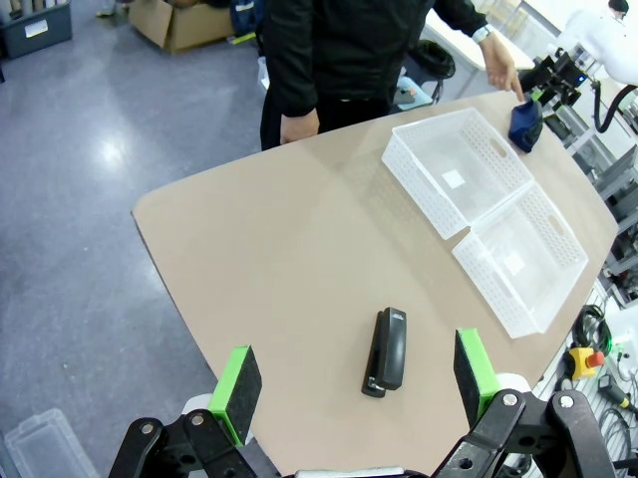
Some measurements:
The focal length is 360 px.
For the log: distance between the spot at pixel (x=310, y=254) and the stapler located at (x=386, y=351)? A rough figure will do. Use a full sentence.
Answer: Between the spot at pixel (x=310, y=254) and the stapler located at (x=386, y=351), the distance is 18 cm.
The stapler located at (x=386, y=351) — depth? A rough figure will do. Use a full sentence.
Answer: The distance from the camera to the stapler located at (x=386, y=351) is 43 cm.
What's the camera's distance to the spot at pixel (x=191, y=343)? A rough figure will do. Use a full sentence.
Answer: The range from the camera to the spot at pixel (x=191, y=343) is 122 cm.
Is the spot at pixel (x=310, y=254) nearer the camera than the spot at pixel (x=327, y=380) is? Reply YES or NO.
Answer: NO
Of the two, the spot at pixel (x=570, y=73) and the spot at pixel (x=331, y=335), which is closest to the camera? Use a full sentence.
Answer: Comparing the spot at pixel (x=570, y=73) and the spot at pixel (x=331, y=335), the smaller distance from the camera belongs to the spot at pixel (x=331, y=335).
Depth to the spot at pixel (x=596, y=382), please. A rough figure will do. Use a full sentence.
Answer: The picture puts the spot at pixel (x=596, y=382) at a depth of 75 cm.
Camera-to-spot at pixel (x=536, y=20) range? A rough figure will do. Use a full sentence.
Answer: The range from the camera to the spot at pixel (x=536, y=20) is 235 cm.
